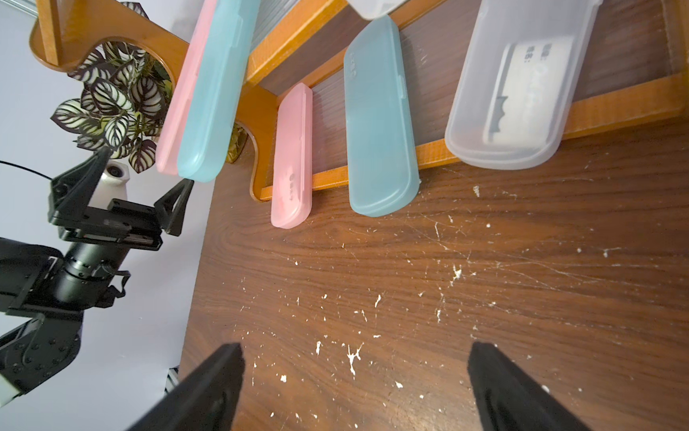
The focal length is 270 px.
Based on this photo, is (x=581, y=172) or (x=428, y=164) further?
(x=428, y=164)

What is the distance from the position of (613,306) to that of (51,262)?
0.553 metres

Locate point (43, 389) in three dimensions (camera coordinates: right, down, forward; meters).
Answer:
(-0.637, 0.340, 0.565)

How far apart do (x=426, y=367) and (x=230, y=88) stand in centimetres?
27.0

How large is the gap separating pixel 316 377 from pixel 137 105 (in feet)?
1.675

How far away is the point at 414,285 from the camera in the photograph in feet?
0.820

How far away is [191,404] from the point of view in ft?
0.228

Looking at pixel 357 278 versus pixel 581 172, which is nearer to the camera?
pixel 581 172

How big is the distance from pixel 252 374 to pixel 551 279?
0.414m

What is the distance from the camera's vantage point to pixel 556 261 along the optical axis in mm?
180

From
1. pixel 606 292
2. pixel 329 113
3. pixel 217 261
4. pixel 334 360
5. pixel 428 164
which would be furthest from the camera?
pixel 217 261

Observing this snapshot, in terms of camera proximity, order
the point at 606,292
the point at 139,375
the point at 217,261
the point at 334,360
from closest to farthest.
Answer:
1. the point at 606,292
2. the point at 334,360
3. the point at 217,261
4. the point at 139,375

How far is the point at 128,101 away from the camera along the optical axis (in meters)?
0.432

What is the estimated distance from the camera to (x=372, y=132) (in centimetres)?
26.9

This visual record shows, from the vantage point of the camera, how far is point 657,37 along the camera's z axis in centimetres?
15.6

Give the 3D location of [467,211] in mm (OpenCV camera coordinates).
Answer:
(105, -4, 228)

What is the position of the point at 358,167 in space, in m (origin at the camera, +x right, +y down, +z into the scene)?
(0.015, -0.047, 0.275)

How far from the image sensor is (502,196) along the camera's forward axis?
21.0 cm

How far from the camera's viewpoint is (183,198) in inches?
14.89

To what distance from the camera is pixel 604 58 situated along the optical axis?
0.172m

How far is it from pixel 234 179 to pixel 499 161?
1.938 ft

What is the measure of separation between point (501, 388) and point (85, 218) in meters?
0.410
